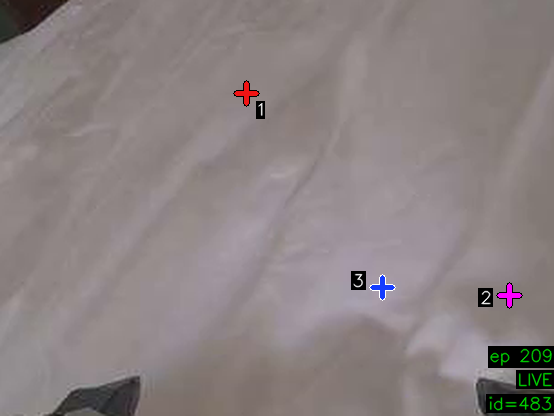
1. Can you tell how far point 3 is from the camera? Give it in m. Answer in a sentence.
It's roughly 0.329 m from the lens.
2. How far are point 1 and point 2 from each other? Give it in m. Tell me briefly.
Best guess: 0.315 m.
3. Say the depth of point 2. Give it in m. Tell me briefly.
Close to 0.281 m.
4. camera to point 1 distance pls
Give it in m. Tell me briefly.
0.548 m.
